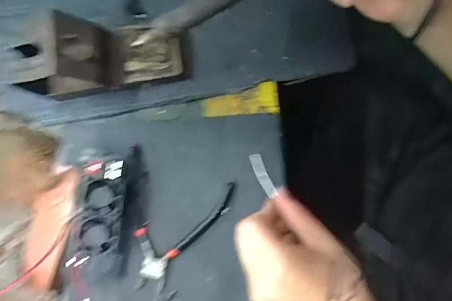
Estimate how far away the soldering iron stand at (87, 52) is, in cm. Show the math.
Opposite edges: (11, 50), (182, 50)
True span: about 19.4 cm
Span in pixels = 182 - 11 = 171 px
Focal length: about 330 px
Depth = focal length * true span / span in pixels = 330 * 19.4 / 171 = 37.4 cm
